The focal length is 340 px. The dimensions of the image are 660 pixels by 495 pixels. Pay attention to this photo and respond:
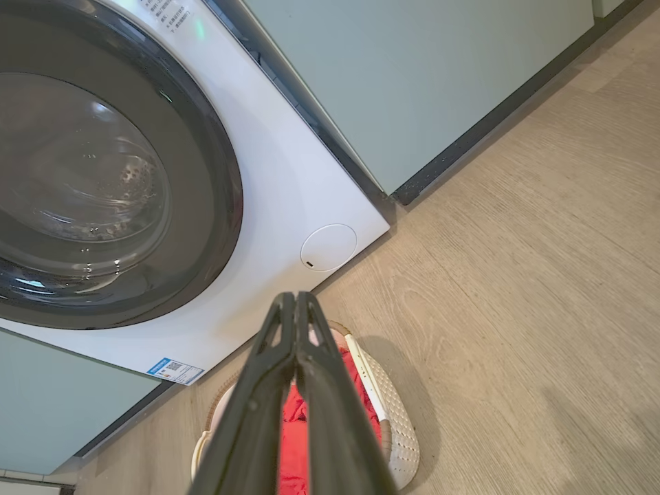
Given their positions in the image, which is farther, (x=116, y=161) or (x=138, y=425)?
(x=138, y=425)

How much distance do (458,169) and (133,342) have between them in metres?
0.727

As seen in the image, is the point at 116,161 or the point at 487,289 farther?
the point at 487,289

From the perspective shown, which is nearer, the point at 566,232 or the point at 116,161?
the point at 116,161

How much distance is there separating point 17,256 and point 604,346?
0.805 metres

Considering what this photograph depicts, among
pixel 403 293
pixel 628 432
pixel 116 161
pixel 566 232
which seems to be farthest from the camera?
pixel 403 293

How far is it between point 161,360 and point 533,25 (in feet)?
2.973

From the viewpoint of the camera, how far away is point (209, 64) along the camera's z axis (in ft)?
1.302

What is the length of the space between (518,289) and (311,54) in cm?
43.7

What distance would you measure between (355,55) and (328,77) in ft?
0.150

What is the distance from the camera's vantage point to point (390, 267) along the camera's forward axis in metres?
0.665

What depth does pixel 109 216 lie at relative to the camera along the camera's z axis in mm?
488

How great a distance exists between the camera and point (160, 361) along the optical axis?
2.280ft

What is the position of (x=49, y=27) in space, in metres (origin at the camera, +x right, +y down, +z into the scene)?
(-0.283, -0.223, 0.301)

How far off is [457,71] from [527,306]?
1.192ft

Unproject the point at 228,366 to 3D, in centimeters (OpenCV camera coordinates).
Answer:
(-23.9, 28.1, 77.8)

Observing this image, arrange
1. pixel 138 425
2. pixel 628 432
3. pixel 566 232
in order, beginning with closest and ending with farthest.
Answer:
pixel 628 432
pixel 566 232
pixel 138 425

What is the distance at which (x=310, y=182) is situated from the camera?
548mm

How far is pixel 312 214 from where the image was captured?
1.930ft

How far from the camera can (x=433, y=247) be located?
2.083ft

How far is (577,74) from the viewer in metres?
0.648

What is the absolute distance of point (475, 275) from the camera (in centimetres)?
56.2

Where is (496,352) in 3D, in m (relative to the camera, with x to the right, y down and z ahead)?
(0.225, 0.143, 0.486)
